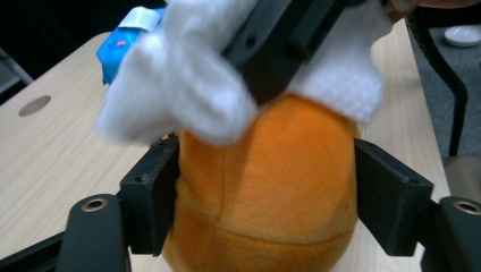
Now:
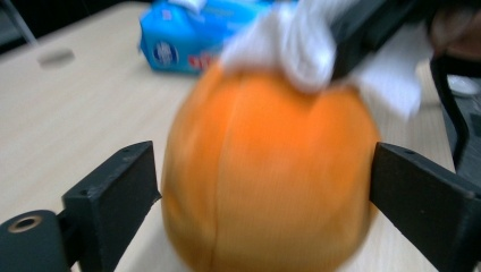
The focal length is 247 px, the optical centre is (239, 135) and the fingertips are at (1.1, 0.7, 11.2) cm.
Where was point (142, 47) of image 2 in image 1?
[106, 80]
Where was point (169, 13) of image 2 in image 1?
[123, 39]
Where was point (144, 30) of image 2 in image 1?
[103, 62]
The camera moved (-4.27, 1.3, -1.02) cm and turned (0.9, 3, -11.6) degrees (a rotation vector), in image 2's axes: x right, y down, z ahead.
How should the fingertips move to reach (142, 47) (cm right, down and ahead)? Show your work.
Match in image 1: (106, 80)
Lens distortion: small
Corrected for the turn = (106, 80) rotated by (-0.9, -3, 11.6) degrees = (103, 55)
Disparity in x = 103 - 142 = -39 px
Pixels from centre = 103 - 239 = -136 px
Depth = (focal length * move right - pixels from centre * move ahead) / disparity = (247 * (-4.27) - (-136) * (-1.02)) / (-39) = (-1054.69 - 138.72) / (-39) = -1193.41 / (-39) = 30.6 cm
Right of the camera ~ -12.1 cm
Down from the camera ~ -11.1 cm
Offset = (right, down, depth) - fingertips = (-12.1, -11.1, 30.6) - (1.1, 0.7, 11.2) = (-13.2, -11.8, 19.4) cm
Is that point where the fingertips would close? no
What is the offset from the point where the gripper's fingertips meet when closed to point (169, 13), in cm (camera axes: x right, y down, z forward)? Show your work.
Match in image 1: (123, 39)
Lens distortion: small
Corrected for the turn = (123, 39) rotated by (-0.9, -3, 11.6) degrees = (130, 18)
Disparity in x = 130 - 169 = -39 px
Pixels from centre = 130 - 239 = -109 px
Depth = (focal length * move right - pixels from centre * move ahead) / disparity = (247 * (-4.27) - (-109) * (-1.02)) / (-39) = (-1054.69 - 111.18) / (-39) = -1165.87 / (-39) = 29.9 cm
Right of the camera ~ -8.6 cm
Down from the camera ~ -15.0 cm
Offset = (right, down, depth) - fingertips = (-8.6, -15.0, 29.9) - (1.1, 0.7, 11.2) = (-9.7, -15.7, 18.7) cm
Is that point where the fingertips would close? no
